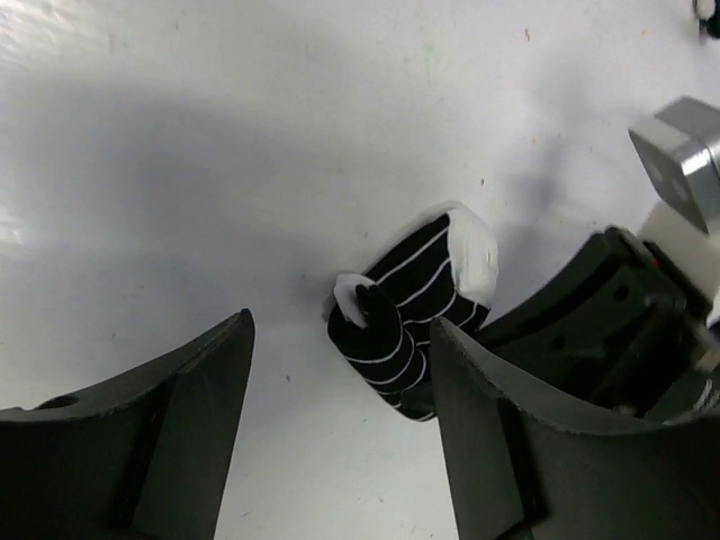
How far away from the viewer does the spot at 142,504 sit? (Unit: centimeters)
7.5 cm or so.
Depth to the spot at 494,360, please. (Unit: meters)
The depth is 0.103 m.
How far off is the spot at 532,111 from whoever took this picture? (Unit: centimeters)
24.0 cm from the camera.
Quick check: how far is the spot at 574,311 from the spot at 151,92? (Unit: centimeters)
Best guess: 18.5 cm.
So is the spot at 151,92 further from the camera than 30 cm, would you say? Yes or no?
no
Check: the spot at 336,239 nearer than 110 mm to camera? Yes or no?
no
